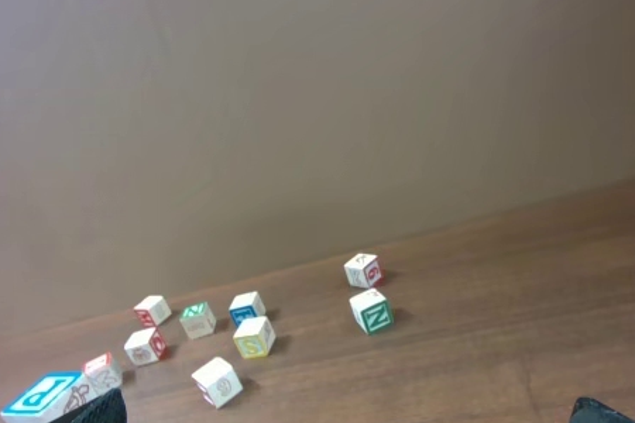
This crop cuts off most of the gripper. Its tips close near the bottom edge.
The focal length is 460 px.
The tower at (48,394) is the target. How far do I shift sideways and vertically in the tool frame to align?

Go 0.15 m left and 0.09 m down.

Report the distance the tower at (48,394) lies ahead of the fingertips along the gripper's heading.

The tower at (48,394) is 0.10 m ahead.

